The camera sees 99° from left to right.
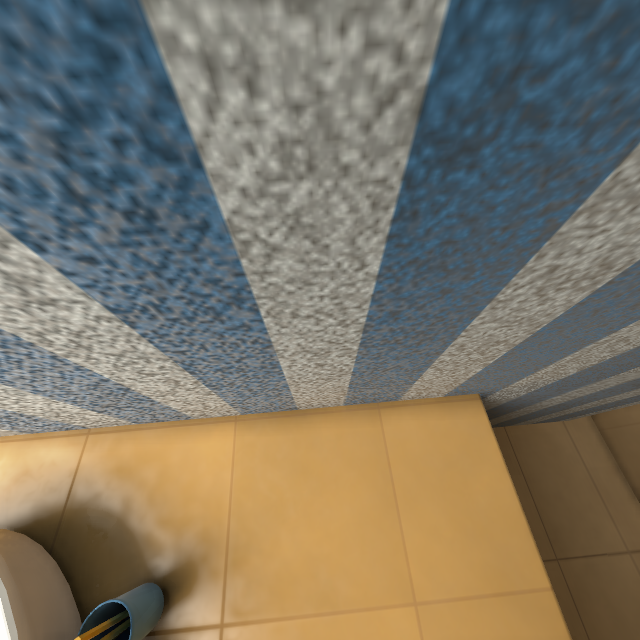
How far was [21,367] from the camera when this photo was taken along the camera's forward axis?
27.5cm

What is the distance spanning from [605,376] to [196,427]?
78.2 centimetres

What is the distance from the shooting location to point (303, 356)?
31.1cm

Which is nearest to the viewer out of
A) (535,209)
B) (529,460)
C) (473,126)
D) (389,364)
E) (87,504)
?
(473,126)

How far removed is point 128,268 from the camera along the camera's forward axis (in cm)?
16.9

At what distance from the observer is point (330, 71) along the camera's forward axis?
95 millimetres

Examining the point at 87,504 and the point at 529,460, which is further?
the point at 529,460

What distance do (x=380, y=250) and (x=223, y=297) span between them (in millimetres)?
117

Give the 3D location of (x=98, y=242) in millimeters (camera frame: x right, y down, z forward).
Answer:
(-121, -42, 150)

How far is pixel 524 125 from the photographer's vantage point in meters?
0.116

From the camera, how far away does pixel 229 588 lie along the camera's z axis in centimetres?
41.0

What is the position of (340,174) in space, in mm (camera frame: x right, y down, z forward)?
(10, -68, 128)

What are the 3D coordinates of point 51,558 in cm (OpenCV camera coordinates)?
(-40.4, 35.9, 41.1)

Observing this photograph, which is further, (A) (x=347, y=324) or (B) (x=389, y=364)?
(B) (x=389, y=364)

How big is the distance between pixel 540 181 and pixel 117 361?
36.9 cm

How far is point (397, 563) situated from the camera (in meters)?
0.421

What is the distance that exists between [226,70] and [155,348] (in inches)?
9.47

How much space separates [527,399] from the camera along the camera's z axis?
0.648 meters

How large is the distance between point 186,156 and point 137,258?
77 mm

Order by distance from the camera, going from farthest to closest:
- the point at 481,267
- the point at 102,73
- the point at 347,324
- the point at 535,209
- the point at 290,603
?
1. the point at 290,603
2. the point at 347,324
3. the point at 481,267
4. the point at 535,209
5. the point at 102,73

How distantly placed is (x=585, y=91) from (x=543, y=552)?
5.420 feet

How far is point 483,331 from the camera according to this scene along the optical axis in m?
0.294

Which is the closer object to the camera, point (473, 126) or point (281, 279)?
point (473, 126)
